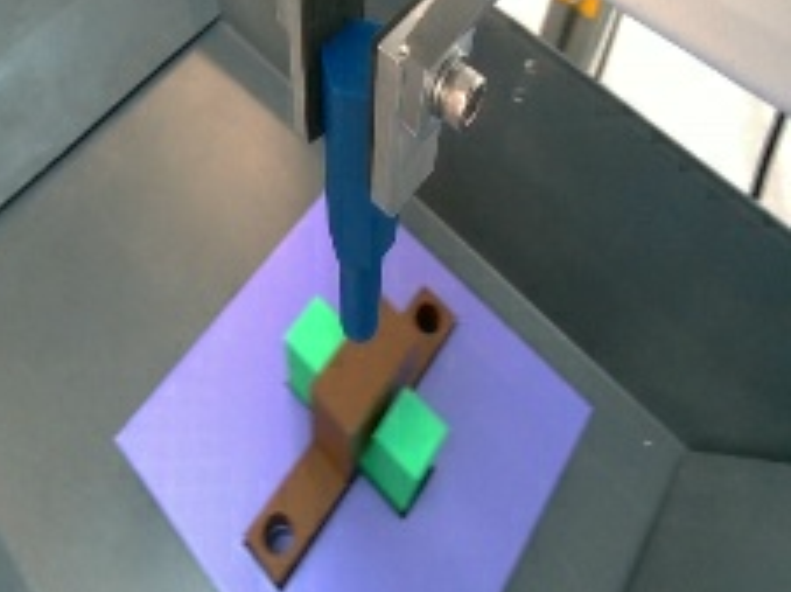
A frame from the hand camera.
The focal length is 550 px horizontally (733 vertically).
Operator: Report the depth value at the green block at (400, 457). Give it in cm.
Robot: about 30.3 centimeters
